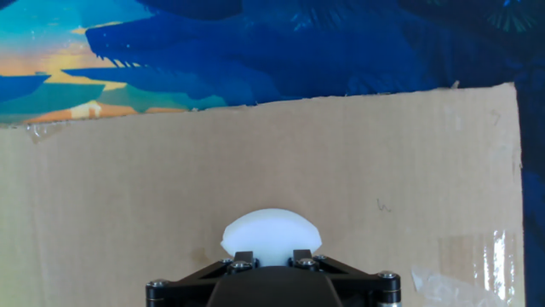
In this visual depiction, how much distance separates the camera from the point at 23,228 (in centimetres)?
27.6

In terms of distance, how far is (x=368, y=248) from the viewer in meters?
0.28

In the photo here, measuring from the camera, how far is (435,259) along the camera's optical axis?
28.7 centimetres

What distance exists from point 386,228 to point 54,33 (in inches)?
10.86

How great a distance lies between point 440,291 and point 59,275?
280mm

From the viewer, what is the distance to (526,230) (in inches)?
11.36

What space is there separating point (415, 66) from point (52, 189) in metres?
0.28

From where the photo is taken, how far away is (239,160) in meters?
0.28

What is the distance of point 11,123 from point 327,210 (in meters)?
0.23

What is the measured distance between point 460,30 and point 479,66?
30mm

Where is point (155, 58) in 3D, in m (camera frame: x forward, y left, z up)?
(0.276, 0.086, 0.072)

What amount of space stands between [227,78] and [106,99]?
0.09 metres

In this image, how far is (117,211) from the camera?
10.92 inches

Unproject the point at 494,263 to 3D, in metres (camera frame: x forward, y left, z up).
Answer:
(0.289, -0.163, -0.078)

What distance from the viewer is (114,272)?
28.0cm

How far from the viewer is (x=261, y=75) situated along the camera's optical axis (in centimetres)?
27.9

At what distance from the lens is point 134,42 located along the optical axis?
275mm

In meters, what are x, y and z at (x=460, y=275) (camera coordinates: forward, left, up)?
(0.288, -0.138, -0.087)
